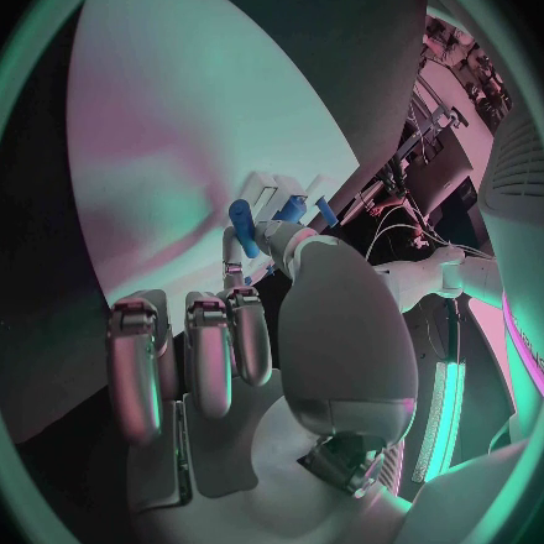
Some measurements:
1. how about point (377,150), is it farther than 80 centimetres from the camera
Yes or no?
No
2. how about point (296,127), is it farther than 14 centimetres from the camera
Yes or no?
No
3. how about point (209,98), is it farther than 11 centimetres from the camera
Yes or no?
No
